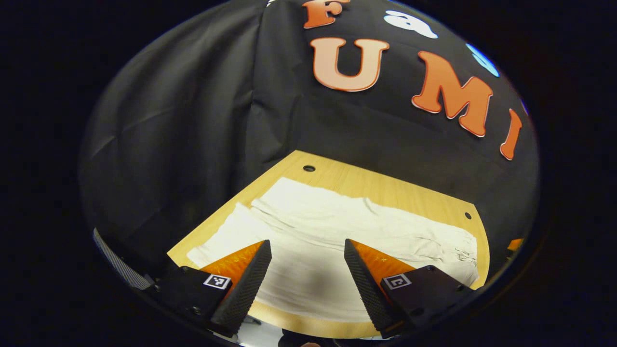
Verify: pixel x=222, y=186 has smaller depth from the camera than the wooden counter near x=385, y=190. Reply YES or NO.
NO.

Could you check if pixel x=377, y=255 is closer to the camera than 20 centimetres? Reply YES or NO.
YES.

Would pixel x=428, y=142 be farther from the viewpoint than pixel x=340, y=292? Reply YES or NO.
YES.

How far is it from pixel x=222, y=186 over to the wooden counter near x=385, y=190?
The straight-line distance between pixel x=222, y=186 and the wooden counter near x=385, y=190 is 82 centimetres.

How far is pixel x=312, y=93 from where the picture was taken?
The range from the camera to pixel x=312, y=93 is 63 centimetres.

